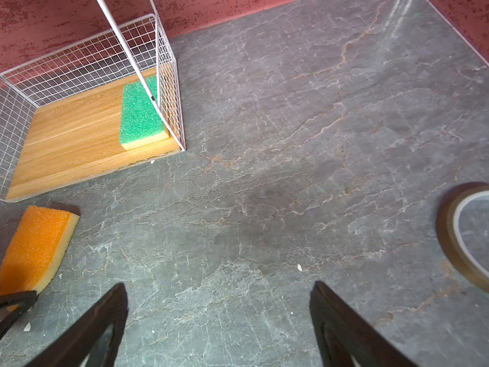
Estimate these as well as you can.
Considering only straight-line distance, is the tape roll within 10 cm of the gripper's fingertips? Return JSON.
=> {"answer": false}
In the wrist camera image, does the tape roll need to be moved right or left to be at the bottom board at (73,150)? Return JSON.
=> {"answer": "left"}
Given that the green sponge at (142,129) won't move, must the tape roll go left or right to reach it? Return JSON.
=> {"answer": "left"}
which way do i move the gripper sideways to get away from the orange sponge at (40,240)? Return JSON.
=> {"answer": "right"}
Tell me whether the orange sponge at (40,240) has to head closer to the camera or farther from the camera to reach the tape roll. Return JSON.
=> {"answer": "closer"}
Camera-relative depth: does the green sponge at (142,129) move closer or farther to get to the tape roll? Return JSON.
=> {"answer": "closer"}
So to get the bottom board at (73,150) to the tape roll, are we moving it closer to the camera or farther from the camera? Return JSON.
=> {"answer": "closer"}
